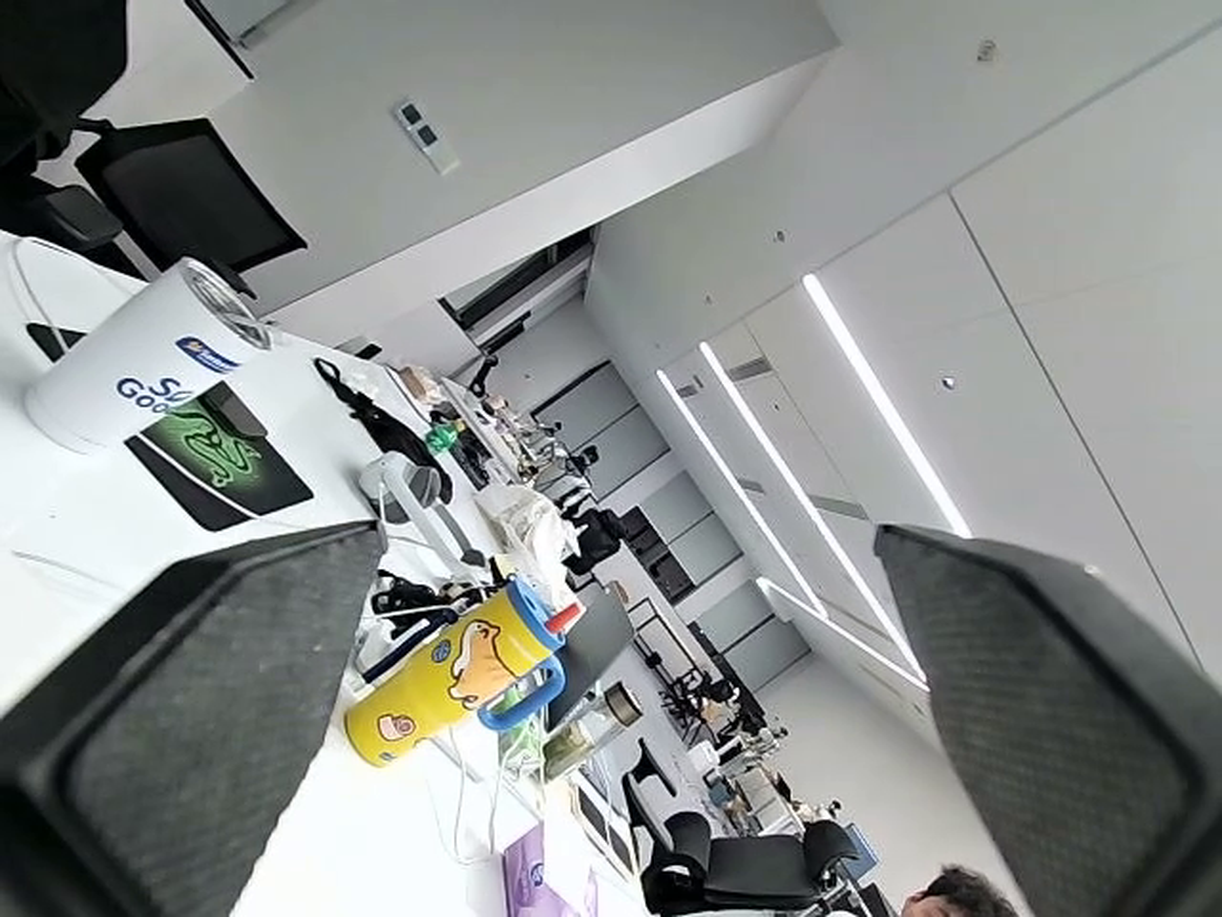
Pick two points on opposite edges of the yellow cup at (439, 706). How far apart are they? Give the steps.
Actual size ≈ 21.0 cm
Opposite edges: (367, 761), (547, 626)
Apparent size = √((547 - 367)² + (761 - 626)²) = 225 px
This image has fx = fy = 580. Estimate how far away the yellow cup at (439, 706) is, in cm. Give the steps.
Depth = focal length · actual size / apparent size = 580 · 21.0 / 225 = 54.1 cm
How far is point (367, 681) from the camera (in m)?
0.60
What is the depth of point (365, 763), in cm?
54.4
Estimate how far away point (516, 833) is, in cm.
70.4
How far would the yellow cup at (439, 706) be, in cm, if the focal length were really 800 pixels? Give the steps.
Depth = focal length · actual size / apparent size = 800 · 21.0 / 225 = 74.7 cm
